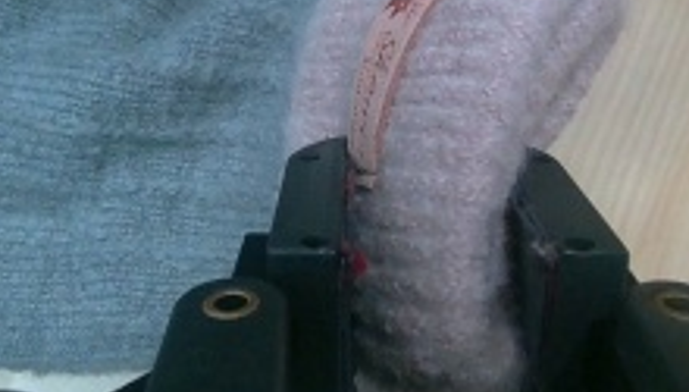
<question>Guess how far the pink cuff at [474, 67] is from the lens.
A: 9.3 centimeters
B: 19.6 centimeters</question>
<answer>A</answer>
<question>Does the small pink label at [389, 67] fall at a range of less than 6 centimeters from the camera?
A: Yes
B: No</question>
<answer>B</answer>
<question>How far is the spot at pixel [518, 264] from where the picture was taken?
A: 18.5 centimeters
B: 38.7 centimeters
C: 8.8 centimeters
D: 4.2 centimeters</question>
<answer>C</answer>
<question>How far off is the spot at pixel [468, 1] from whoever took this picture?
A: 19.1 centimeters
B: 9.8 centimeters</question>
<answer>B</answer>
<question>The spot at pixel [681, 258] to the spot at pixel [518, 264], how far?
A: 24.6 centimeters
B: 16.2 centimeters</question>
<answer>B</answer>
<question>How much distance separates the camera from the spot at pixel [681, 183]?
A: 23.1 centimeters
B: 42.0 centimeters
C: 138.3 centimeters
D: 76.2 centimeters</question>
<answer>A</answer>
<question>dist the small pink label at [389, 67] to the pink cuff at [474, 67]?</question>
<answer>1.3 centimeters</answer>
